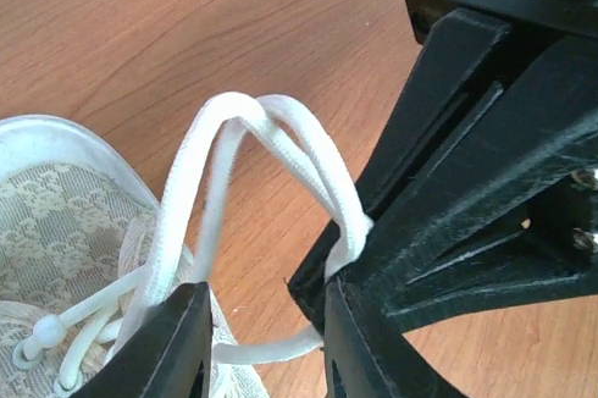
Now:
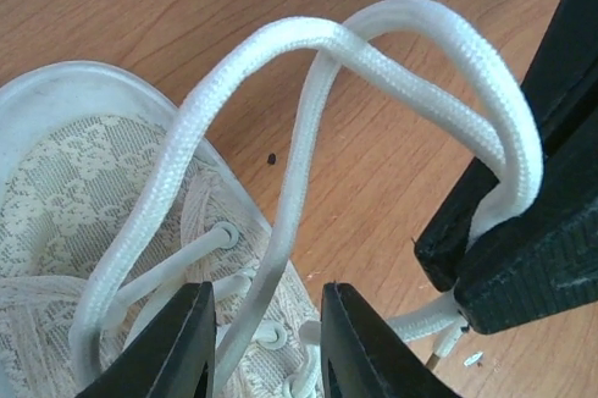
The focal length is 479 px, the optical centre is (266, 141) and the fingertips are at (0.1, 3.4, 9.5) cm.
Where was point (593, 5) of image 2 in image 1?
[411, 106]
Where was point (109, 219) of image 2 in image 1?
[55, 253]
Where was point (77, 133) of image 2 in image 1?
[33, 178]
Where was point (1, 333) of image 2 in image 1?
out of view
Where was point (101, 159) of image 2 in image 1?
[53, 201]
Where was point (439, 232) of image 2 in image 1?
[305, 273]
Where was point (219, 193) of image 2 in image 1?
[154, 233]
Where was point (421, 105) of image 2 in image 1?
[298, 172]
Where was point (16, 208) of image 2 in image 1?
out of view
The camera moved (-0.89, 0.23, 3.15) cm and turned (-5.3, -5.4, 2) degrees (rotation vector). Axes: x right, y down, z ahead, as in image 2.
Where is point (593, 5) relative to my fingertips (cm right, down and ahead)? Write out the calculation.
Match in image 1: (411, 106)
Lens distortion: small
With the camera's turn undone = (411, 106) rotated by (5.3, 5.4, -2) degrees = (462, 53)
Parallax in x = 462 - 593 = -131 px
Pixels from centre = 462 - 266 = 196 px
Depth = (focal length × move right - pixels from centre × move ahead) / parallax = (479 × (-0.89) - 196 × 3.15) / (-131) = (-426.31 - 617.4) / (-131) = -1043.71 / (-131) = 8.0 cm
Right of the camera = (x - centre x) × depth / focal length = (593 - 266) × 8.0 / 479 = 5.5 cm
Down from the camera = (y - centre y) × depth / focal length = (5 - 141) × 8.0 / 479 = -2.3 cm
Offset = (right, down, depth) - fingertips = (5.5, -2.3, 8.0) - (0.1, 3.4, 9.5) = (5.4, -5.7, -1.5) cm
Between the fingers? no
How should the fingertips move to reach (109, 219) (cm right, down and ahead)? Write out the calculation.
Match in image 1: (55, 253)
Lens distortion: small
With the camera's turn undone = (55, 253) rotated by (5.3, 5.4, -2) degrees = (113, 210)
Parallax in y = 210 - 219 = -9 px, too small to triangulate
Depth by eye ≈ 15.2 cm
Right of the camera = (x - centre x) × depth / focal length = (109 - 266) × 15.2 / 479 = -5.0 cm
Down from the camera = (y - centre y) × depth / focal length = (219 - 141) × 15.2 / 479 = 2.5 cm
Offset = (right, down, depth) - fingertips = (-5.0, 2.5, 15.2) - (0.1, 3.4, 9.5) = (-5.1, -0.9, 5.7) cm
Between the fingers? no
